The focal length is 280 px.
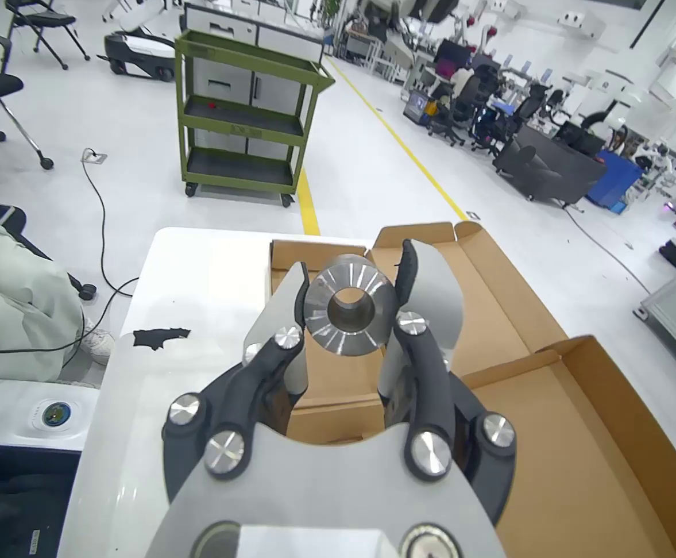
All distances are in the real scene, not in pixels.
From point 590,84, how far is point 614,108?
43.8 centimetres

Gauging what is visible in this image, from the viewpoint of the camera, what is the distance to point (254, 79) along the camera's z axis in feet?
4.696

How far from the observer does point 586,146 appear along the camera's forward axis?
262.2 centimetres

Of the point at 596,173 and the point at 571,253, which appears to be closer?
the point at 571,253

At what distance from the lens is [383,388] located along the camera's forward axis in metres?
0.098

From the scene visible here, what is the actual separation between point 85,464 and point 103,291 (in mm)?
1077

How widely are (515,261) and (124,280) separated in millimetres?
2490

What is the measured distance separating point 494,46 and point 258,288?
7.211 meters

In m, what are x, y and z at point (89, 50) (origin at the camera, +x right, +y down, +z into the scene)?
(-2.685, -2.450, 2.563)

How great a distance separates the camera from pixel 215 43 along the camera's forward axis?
121.8 cm

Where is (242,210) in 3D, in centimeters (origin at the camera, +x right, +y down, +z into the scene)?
(-56.9, -39.9, 158.3)

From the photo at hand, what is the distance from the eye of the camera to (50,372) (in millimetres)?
663

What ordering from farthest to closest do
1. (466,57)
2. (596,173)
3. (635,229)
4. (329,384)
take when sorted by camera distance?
(635,229), (466,57), (596,173), (329,384)

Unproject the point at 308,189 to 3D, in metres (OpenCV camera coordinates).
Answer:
(-0.220, -0.620, 1.882)

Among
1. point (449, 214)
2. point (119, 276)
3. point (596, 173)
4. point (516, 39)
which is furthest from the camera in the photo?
point (516, 39)

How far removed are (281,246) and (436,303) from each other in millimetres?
481

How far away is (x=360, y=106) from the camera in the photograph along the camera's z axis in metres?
3.594

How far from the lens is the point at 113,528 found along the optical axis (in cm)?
28.7

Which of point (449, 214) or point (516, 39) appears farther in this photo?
point (516, 39)

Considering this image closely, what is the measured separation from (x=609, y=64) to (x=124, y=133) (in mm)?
6496

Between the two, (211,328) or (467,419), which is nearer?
(467,419)

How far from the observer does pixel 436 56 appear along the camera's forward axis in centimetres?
333.1

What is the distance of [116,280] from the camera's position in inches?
43.62
